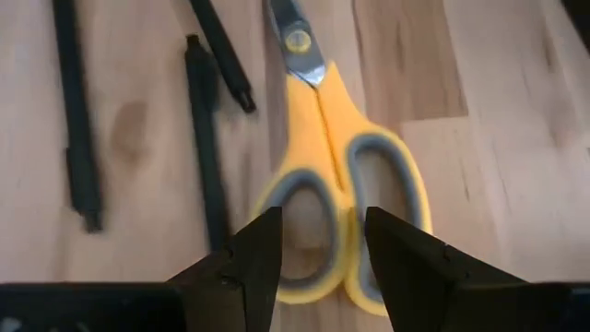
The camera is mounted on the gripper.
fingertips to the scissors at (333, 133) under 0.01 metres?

No.

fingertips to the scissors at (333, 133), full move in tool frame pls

0.002 metres right, 0.027 metres up, 0.018 metres forward.

